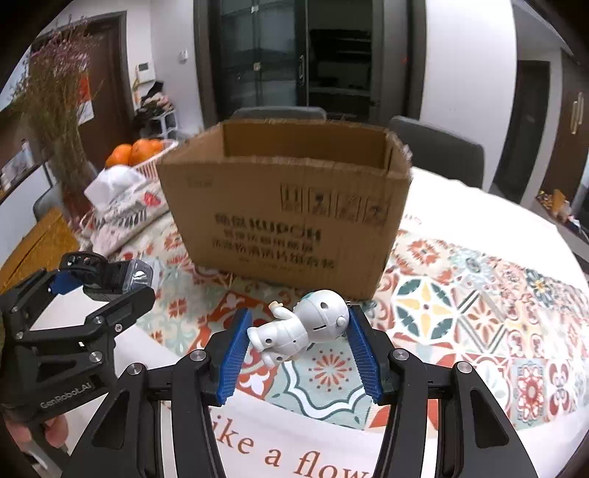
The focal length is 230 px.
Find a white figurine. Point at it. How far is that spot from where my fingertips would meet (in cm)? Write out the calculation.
Where the fingertips would meet: pixel (299, 315), depth ≈ 12.9 cm
White figurine: pixel (317, 319), depth ≈ 9.9 cm
Forward = object depth - fingertip depth = 9.9 - 12.9 = -3.0 cm
Right of the fingertips ≈ 0.8 cm
Down from the fingertips ≈ -0.7 cm
Total distance = √(forward² + right² + down²) = √((-3.0)² + 0.8² + (-0.7)²) = 3.2 cm
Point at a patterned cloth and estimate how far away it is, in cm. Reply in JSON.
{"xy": [446, 302], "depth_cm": 23.0}
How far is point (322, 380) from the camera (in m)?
0.179
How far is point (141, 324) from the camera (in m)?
0.214
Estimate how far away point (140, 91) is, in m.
1.206
